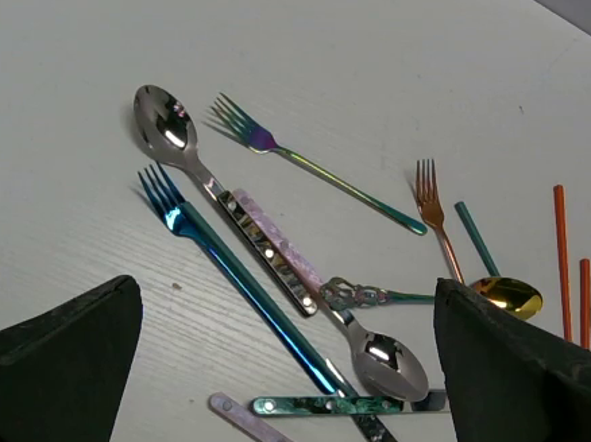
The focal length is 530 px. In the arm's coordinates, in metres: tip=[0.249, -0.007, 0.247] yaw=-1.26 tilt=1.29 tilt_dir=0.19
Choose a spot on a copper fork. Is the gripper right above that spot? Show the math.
Copper fork: at (427, 177)
Going straight down, the gripper lands at: (164, 375)
Error right in the image ≈ 0.215 m
Error up in the image ≈ 0.183 m
Image right, in the arm's axes = (cos(yaw), sin(yaw)) = (cos(-1.26), sin(-1.26)) = (0.306, -0.952)
Image up, in the arm's axes = (-sin(yaw), cos(yaw)) = (0.952, 0.306)
Move = error right · image right + error up · image up = 0.215 · (0.306, -0.952) + 0.183 · (0.952, 0.306) = (0.240, -0.149) m
Goal = tip + move = (0.249, -0.007) + (0.240, -0.149) = (0.489, -0.156) m
Length of the move = √(0.240² + (-0.149)²) = 0.282 m
Lined up (within 0.02 m)? 0.282 ≥ 0.02, so no
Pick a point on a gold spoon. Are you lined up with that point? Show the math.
Gold spoon: at (510, 294)
Going straight down, the gripper lands at: (164, 375)
Error right in the image ≈ 0.274 m
Error up in the image ≈ 0.074 m
Image right, in the arm's axes = (cos(yaw), sin(yaw)) = (cos(-1.26), sin(-1.26)) = (0.306, -0.952)
Image up, in the arm's axes = (-sin(yaw), cos(yaw)) = (0.952, 0.306)
Move = error right · image right + error up · image up = 0.274 · (0.306, -0.952) + 0.074 · (0.952, 0.306) = (0.154, -0.238) m
Goal = tip + move = (0.249, -0.007) + (0.154, -0.238) = (0.403, -0.245) m
Length of the move = √(0.154² + (-0.238)²) = 0.283 m
Lined up (within 0.02 m)? 0.283 ≥ 0.02, so no
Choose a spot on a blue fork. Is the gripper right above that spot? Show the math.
Blue fork: at (174, 210)
Going straight down, the gripper lands at: (164, 375)
Error right in the image ≈ -0.005 m
Error up in the image ≈ 0.116 m
Image right, in the arm's axes = (cos(yaw), sin(yaw)) = (cos(-1.26), sin(-1.26)) = (0.306, -0.952)
Image up, in the arm's axes = (-sin(yaw), cos(yaw)) = (0.952, 0.306)
Move = error right · image right + error up · image up = -0.005 · (0.306, -0.952) + 0.116 · (0.952, 0.306) = (0.109, 0.040) m
Goal = tip + move = (0.249, -0.007) + (0.109, 0.040) = (0.358, 0.033) m
Length of the move = √(0.109² + 0.040²) = 0.116 m
Lined up (within 0.02 m)? 0.116 ≥ 0.02, so no
